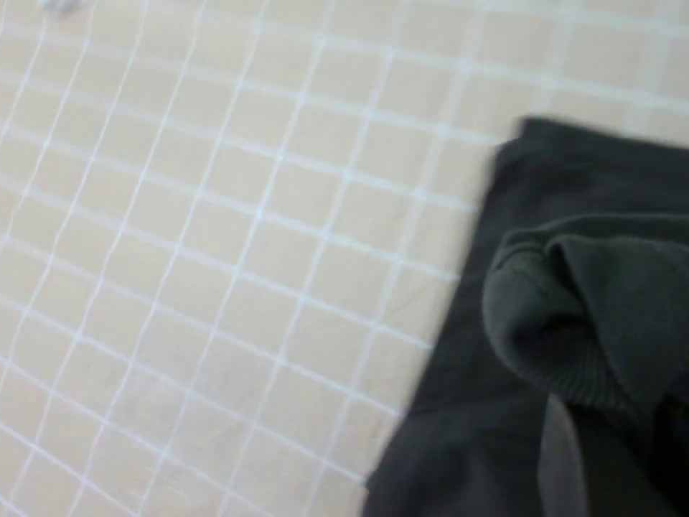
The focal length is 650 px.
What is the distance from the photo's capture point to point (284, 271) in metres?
0.39

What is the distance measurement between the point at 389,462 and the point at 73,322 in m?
0.24

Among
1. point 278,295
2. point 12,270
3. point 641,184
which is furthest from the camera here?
point 12,270

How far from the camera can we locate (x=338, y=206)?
38.1 cm

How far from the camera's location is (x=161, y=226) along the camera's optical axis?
0.43 meters

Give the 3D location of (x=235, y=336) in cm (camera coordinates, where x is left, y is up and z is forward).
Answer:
(6.5, -4.7, 39.3)

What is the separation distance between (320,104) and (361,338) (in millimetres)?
147

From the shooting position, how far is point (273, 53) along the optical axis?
0.42 m

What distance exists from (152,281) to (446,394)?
8.23 inches

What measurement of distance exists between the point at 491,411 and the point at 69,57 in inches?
15.83

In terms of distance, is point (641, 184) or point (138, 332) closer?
point (641, 184)

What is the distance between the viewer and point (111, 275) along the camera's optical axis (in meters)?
0.44

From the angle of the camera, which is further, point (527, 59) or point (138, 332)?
point (138, 332)

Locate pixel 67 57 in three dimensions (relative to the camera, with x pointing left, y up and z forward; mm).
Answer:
(207, 150, 501)

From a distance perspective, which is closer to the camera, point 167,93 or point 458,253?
point 458,253

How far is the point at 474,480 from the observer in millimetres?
309

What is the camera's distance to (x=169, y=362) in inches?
16.13

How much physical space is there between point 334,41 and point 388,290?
6.39 inches

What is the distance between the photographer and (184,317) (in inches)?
16.23

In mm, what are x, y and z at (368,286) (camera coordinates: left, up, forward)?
(-13, -15, 363)

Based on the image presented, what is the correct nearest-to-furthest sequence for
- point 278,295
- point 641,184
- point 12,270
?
point 641,184 → point 278,295 → point 12,270

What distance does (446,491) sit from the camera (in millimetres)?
316

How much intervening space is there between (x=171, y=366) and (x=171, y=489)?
0.07 m
